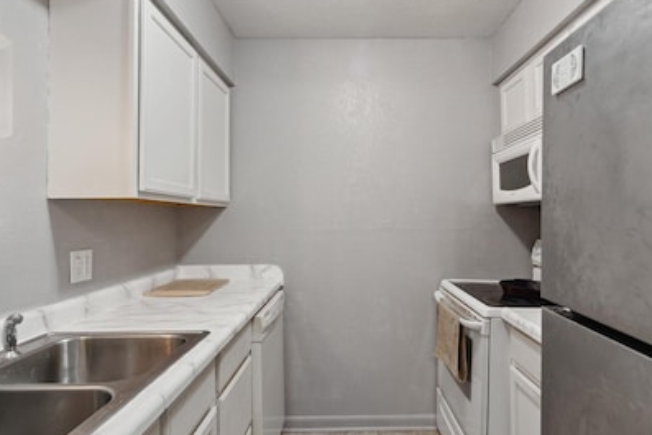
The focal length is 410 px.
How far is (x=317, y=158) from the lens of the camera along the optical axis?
2611 mm

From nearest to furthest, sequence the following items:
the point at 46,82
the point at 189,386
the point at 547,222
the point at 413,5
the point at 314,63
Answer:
the point at 547,222, the point at 189,386, the point at 46,82, the point at 413,5, the point at 314,63

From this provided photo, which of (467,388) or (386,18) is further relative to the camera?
(386,18)

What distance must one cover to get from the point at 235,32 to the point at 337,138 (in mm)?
900

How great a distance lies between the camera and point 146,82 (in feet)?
5.13

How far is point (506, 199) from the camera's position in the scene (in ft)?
7.36

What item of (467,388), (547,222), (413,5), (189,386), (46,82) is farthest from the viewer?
(413,5)

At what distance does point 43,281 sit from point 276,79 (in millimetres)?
1746

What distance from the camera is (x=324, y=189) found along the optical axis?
103 inches

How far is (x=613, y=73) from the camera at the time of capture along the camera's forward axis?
0.66m

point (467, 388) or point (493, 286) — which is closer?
point (467, 388)

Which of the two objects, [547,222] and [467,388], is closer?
[547,222]

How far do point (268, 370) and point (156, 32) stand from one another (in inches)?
61.9

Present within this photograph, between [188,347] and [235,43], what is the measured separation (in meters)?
2.07

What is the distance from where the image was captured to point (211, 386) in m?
1.30

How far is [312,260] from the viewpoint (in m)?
2.61

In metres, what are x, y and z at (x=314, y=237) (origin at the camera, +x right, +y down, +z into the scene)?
(-0.06, 0.13, 2.61)

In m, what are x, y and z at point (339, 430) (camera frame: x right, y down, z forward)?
(0.09, 1.33, 2.54)

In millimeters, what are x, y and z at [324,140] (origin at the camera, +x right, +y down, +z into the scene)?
(-1, -488, 2613)

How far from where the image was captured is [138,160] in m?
1.51

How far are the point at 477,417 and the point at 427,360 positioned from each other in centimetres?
81

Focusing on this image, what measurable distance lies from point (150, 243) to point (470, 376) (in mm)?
1758

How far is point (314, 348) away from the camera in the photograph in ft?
8.49
